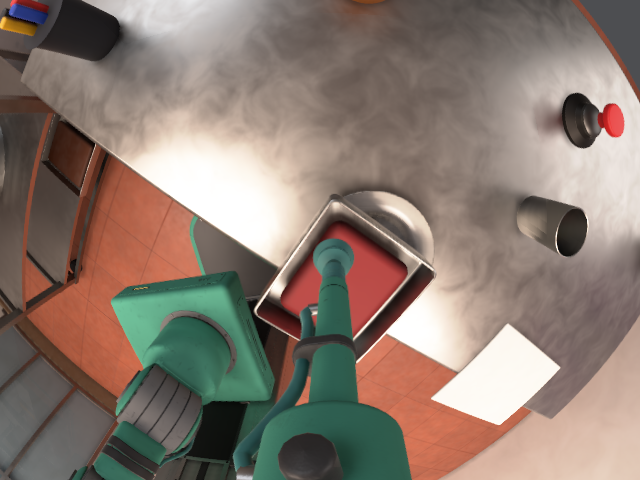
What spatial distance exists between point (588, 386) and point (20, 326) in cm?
470.5

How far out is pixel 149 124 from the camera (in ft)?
1.146

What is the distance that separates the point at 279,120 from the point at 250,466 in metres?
0.360

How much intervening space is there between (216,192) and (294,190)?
0.109 m

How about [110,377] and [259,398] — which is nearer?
[259,398]

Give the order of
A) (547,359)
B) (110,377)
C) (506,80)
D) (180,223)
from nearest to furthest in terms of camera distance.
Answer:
(506,80) → (547,359) → (180,223) → (110,377)

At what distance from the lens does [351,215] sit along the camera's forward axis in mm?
361

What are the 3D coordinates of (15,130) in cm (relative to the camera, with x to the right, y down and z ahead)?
(-119.9, -43.1, 62.0)

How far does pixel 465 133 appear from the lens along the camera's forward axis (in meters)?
0.343

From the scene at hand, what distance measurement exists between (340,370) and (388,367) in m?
1.603

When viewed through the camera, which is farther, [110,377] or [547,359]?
[110,377]

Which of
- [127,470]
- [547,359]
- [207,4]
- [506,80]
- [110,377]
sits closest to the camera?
[127,470]

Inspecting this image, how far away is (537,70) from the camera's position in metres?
0.303

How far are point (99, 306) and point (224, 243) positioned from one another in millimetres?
1236

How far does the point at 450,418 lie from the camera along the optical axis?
5.449 feet

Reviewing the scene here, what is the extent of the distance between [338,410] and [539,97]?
492mm

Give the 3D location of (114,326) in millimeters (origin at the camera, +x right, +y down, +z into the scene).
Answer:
(-1344, 566, 1503)

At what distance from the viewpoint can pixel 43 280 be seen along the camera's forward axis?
4.727 feet

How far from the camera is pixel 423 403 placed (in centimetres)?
160.1

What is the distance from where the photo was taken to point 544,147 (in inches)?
13.36

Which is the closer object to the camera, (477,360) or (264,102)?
(264,102)

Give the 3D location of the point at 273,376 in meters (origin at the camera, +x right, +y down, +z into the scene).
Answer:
(-0.109, 0.321, 0.624)

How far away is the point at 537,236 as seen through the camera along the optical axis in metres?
0.326
